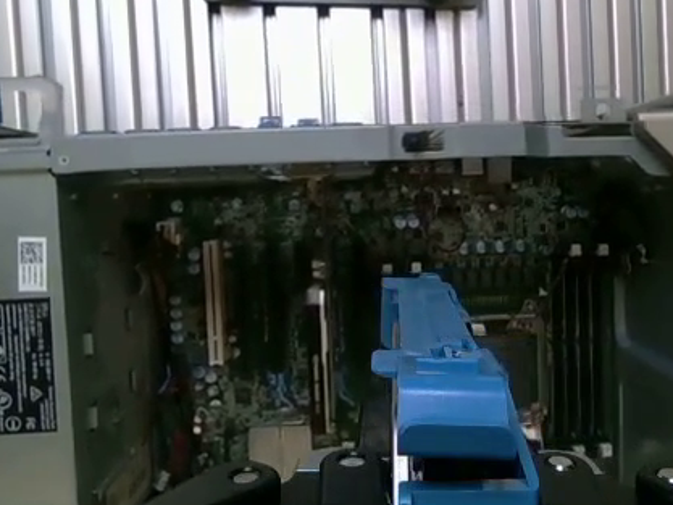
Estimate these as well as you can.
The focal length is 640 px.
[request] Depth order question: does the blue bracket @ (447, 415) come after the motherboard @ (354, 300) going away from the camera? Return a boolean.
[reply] False
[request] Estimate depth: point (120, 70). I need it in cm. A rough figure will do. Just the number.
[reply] 47
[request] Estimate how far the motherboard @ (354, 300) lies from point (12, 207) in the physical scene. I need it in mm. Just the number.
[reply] 228
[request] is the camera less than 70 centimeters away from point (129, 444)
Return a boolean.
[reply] True
